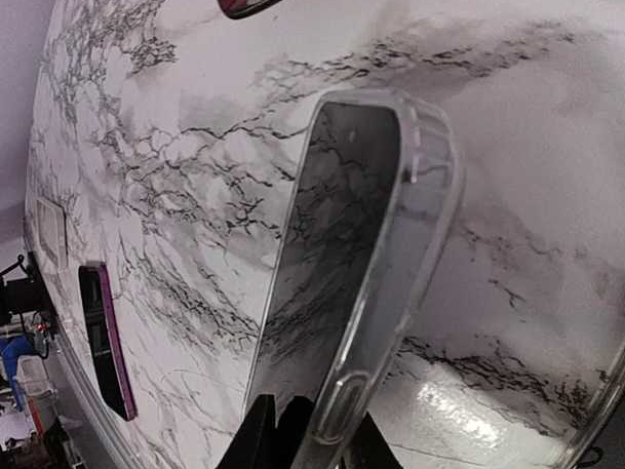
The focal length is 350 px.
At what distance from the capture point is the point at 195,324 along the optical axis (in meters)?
0.18

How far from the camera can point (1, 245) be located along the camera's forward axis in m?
0.58

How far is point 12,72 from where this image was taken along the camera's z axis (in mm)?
456

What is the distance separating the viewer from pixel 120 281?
0.24m

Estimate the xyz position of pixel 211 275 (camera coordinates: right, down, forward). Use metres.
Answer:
(-0.050, 0.020, 0.169)

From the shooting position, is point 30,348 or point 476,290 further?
point 30,348

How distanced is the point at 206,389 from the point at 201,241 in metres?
0.09

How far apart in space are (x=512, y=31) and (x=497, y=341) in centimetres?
9.2

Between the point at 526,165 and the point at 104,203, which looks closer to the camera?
the point at 526,165

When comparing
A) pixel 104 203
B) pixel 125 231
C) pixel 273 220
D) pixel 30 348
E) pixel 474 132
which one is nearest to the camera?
pixel 474 132

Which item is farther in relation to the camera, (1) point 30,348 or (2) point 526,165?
(1) point 30,348

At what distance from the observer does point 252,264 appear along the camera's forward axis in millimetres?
150

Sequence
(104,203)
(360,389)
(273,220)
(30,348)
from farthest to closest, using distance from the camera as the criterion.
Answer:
(30,348) > (104,203) > (273,220) > (360,389)

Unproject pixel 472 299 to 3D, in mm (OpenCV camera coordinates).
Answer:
(48, 19, 97)

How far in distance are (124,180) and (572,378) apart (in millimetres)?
266

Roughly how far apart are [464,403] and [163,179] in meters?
0.18

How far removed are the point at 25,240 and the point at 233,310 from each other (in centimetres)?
74.1

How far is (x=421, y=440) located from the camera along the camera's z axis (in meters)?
0.11

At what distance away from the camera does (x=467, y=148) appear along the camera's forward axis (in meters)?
0.09

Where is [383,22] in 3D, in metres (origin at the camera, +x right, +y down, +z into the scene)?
(0.024, -0.072, 0.104)

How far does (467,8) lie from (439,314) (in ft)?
0.32

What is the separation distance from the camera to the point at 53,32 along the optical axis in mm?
399

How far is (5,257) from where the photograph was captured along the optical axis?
1.951 feet
